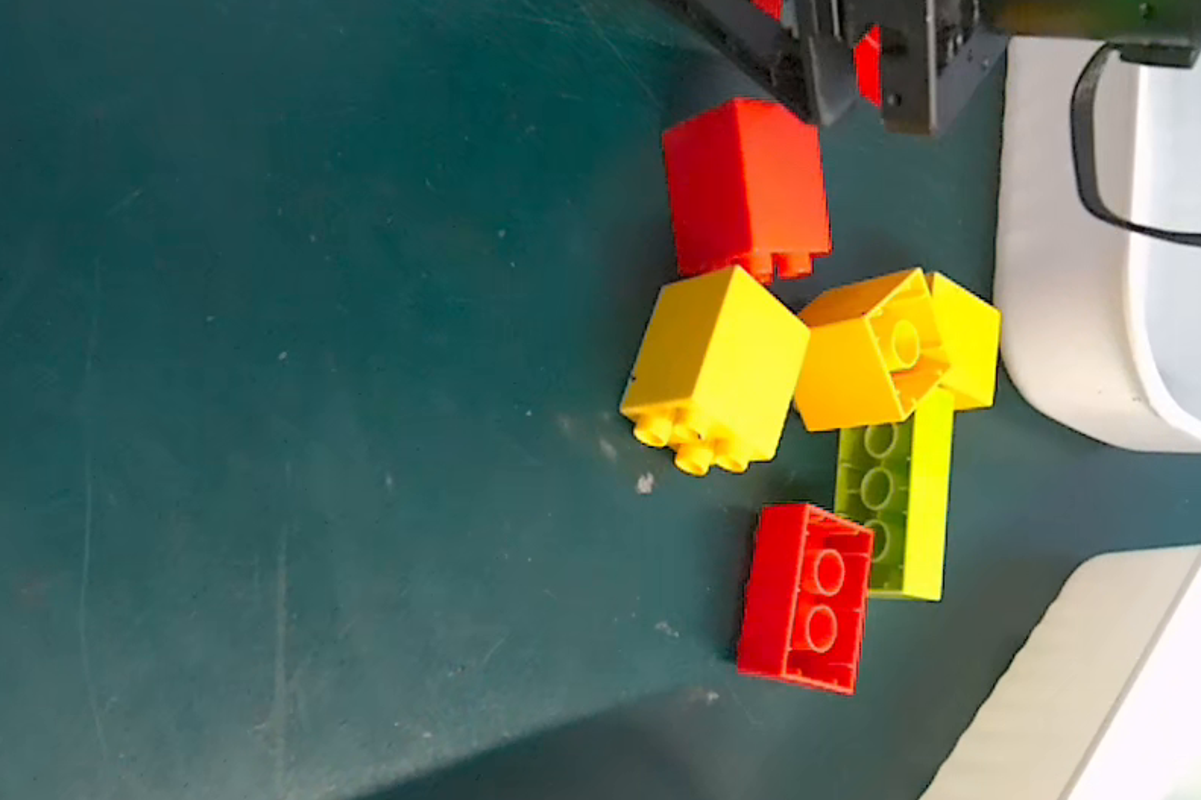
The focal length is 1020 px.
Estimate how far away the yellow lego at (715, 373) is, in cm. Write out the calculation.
Actual span ~ 5.2 cm
Opposite edges: (684, 469), (749, 275)
Span in the image = sqrt((749 - 684)**2 + (469 - 275)**2) = 205 px
Depth = focal length * actual span / span in the image = 1020 * 5.2 / 205 = 25.9 cm
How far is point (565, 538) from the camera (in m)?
0.264
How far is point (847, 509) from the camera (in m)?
0.328
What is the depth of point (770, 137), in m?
0.274
